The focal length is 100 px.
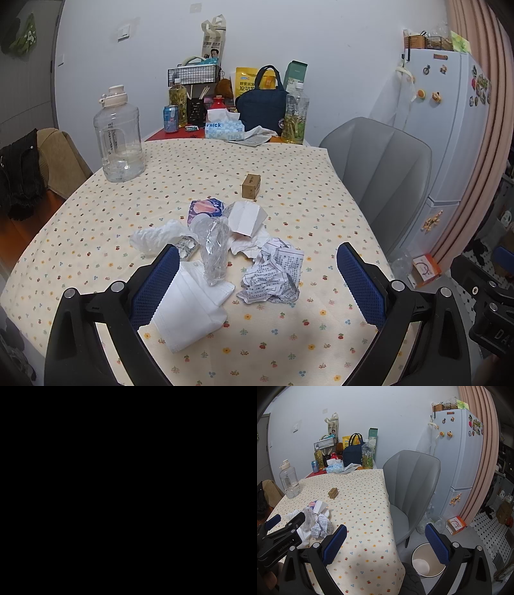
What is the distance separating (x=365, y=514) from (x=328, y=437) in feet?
3.264

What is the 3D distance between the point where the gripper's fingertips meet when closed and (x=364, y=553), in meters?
0.148

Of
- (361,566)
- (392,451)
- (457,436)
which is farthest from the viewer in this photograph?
(392,451)

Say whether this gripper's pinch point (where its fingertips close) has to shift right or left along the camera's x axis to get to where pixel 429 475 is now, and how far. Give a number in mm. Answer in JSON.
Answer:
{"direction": "right", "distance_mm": 255}

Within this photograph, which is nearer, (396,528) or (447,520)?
(396,528)

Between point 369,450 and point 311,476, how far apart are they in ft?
1.666

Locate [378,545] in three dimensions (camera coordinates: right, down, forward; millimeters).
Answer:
(-18, 131, 237)

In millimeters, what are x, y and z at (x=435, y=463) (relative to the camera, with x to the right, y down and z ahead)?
(302, -199, 516)

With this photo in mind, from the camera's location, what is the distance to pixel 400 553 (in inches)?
35.11

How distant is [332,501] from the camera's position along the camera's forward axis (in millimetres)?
387

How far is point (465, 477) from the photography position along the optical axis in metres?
0.787

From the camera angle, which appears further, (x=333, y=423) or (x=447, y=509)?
(x=447, y=509)

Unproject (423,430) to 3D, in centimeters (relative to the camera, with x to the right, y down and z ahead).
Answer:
(48.1, -82.2, 98.2)

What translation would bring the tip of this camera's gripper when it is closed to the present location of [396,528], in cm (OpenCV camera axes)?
(7.4, 18.2, 51.2)

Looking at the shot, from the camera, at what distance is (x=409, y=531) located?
622 mm

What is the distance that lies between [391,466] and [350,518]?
57.3 cm

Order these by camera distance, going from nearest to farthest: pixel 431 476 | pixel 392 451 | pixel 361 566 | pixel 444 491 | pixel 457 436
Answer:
1. pixel 361 566
2. pixel 431 476
3. pixel 457 436
4. pixel 444 491
5. pixel 392 451

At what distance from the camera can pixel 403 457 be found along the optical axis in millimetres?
722

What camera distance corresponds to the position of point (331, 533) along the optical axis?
0.253 m

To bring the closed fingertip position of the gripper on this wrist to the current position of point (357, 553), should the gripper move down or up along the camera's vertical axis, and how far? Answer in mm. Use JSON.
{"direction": "down", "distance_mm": 110}

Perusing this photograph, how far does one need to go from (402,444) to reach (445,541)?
1.204m

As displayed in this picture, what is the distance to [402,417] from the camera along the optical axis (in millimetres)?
870

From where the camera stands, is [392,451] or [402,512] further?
[392,451]

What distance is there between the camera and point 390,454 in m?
1.117

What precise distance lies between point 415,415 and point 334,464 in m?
1.071

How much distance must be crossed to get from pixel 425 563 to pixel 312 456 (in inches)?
64.73

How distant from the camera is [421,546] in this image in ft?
1.812
